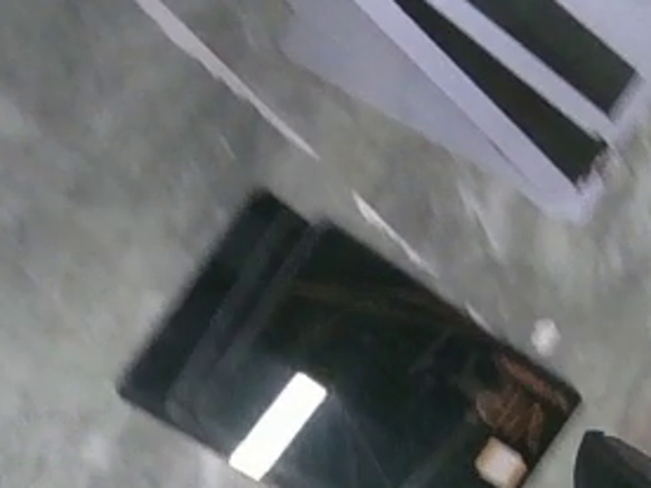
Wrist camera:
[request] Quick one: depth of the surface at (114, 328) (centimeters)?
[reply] 22.3
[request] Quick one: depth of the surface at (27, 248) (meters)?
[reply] 0.215
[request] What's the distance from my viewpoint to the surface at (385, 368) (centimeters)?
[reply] 24.0
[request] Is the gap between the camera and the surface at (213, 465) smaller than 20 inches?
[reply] yes
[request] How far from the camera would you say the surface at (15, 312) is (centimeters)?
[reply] 21.6
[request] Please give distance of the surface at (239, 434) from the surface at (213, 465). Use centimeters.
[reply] 1.0
